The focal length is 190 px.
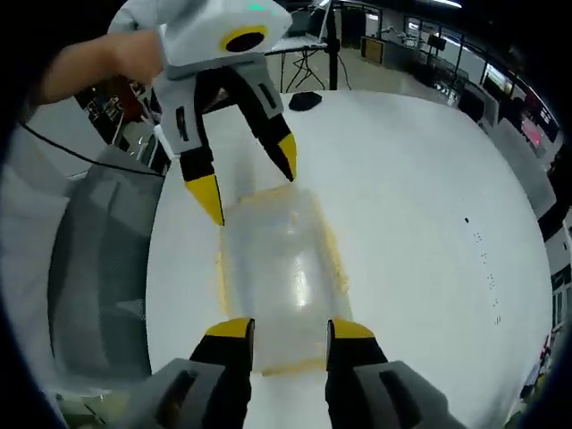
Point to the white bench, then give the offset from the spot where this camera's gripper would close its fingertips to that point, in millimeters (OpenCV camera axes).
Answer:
(420, 206), offset (212, -93, 130)

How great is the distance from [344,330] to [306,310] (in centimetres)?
13.2

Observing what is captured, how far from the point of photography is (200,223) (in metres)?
0.284

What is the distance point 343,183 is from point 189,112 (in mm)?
248

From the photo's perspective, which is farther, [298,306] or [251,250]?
[251,250]

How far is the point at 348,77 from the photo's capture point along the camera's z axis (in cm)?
196.2

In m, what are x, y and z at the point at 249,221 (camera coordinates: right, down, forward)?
(-0.056, -0.011, 0.276)

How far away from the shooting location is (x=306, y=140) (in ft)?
1.137

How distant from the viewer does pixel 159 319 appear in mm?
217

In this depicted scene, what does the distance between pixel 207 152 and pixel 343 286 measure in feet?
0.680

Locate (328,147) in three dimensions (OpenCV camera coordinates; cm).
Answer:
(7.8, -15.4, 33.2)

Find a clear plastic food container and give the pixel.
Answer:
[279,286]

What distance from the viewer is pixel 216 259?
0.833ft

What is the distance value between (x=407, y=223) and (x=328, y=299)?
6.60 inches

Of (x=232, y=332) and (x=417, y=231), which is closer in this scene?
(x=232, y=332)

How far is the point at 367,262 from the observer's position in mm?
231

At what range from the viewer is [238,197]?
0.298 metres

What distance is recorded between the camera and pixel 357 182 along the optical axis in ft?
0.949
